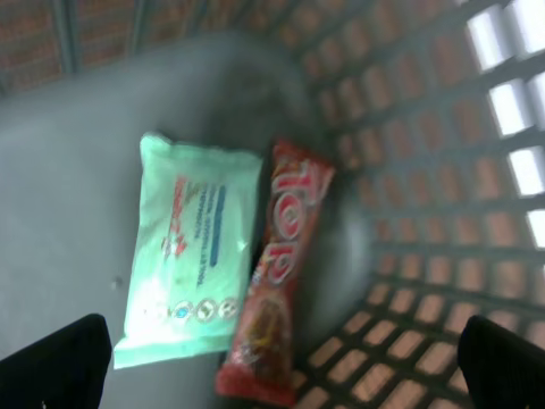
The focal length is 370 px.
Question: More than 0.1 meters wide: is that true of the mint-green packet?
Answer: no

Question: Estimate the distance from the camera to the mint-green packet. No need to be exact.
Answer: 0.22 meters

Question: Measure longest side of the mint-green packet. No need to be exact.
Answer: 0.13 meters

